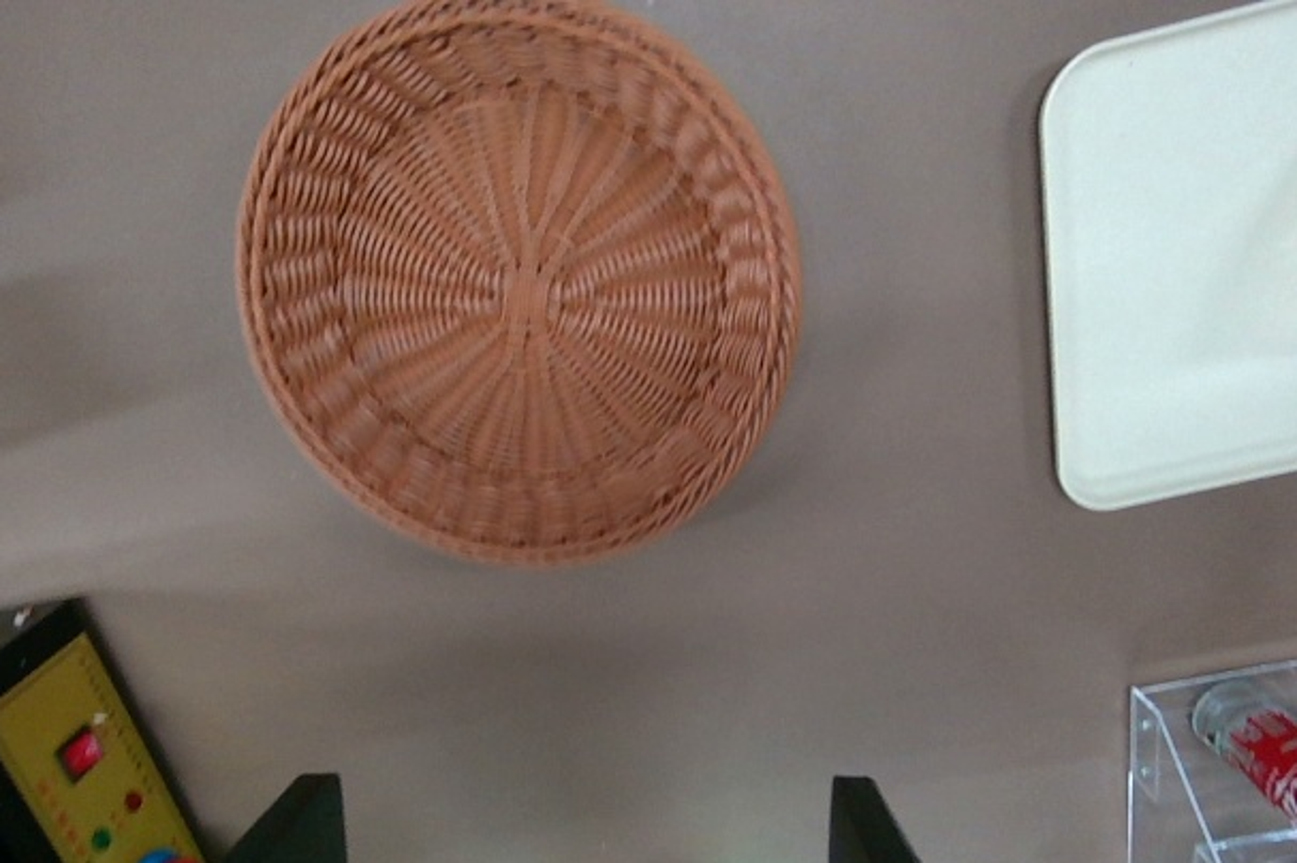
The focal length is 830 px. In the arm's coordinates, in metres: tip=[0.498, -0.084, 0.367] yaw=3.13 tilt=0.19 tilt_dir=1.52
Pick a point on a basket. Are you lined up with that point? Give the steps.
Basket: pixel (518, 276)
Going straight down, the gripper lands at: (634, 404)
Gap right in the image ≈ -0.064 m
Gap up in the image ≈ 0.075 m
Image right, in the arm's axes = (cos(yaw), sin(yaw)) = (cos(3.13), sin(3.13)) = (-1.000, 0.012)
Image up, in the arm's axes = (-sin(yaw), cos(yaw)) = (-0.012, -1.000)
Move = gap right × image right + gap up × image up = -0.064 × (-1.000, 0.012) + 0.075 × (-0.012, -1.000) = (0.063, -0.076) m
Goal = tip + move = (0.498, -0.084) + (0.063, -0.076) = (0.561, -0.160) m
Length of the move = √(0.063² + (-0.076)²) = 0.099 m
Lined up (within 0.02 m)? 0.099 ≥ 0.02, so no
